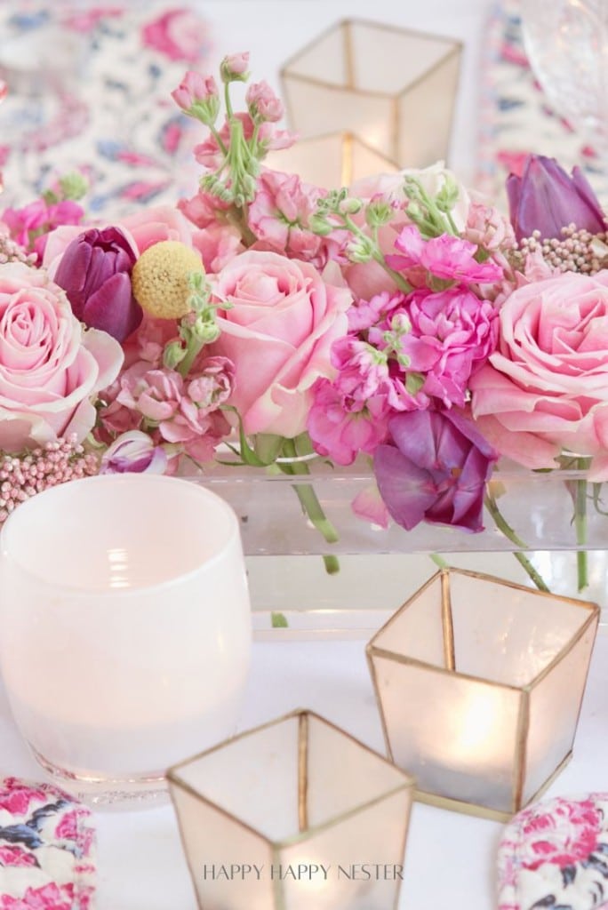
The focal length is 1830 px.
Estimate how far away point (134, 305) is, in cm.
70.7
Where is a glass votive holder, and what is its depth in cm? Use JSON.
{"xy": [482, 689], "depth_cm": 61.2}
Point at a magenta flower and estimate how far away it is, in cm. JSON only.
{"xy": [444, 339], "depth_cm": 67.9}
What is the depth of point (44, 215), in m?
0.819
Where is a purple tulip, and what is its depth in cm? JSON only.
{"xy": [434, 469], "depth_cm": 69.1}
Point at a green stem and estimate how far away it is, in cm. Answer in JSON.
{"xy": [310, 503], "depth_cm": 73.6}
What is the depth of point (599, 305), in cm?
68.8
